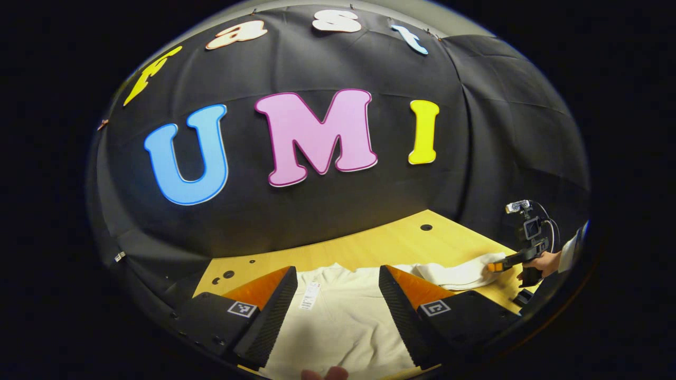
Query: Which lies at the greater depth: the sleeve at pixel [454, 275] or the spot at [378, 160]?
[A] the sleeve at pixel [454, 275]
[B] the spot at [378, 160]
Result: [B]
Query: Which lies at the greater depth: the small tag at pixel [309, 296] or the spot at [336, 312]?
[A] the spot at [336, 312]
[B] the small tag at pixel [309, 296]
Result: [B]
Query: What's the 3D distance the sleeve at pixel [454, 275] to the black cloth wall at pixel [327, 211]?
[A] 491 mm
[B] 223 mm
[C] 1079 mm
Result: [A]
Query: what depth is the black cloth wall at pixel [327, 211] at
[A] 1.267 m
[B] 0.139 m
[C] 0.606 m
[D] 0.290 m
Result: [C]
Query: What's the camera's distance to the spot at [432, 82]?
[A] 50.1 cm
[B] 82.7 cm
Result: [A]
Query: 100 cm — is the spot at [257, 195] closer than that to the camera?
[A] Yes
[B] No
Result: [A]
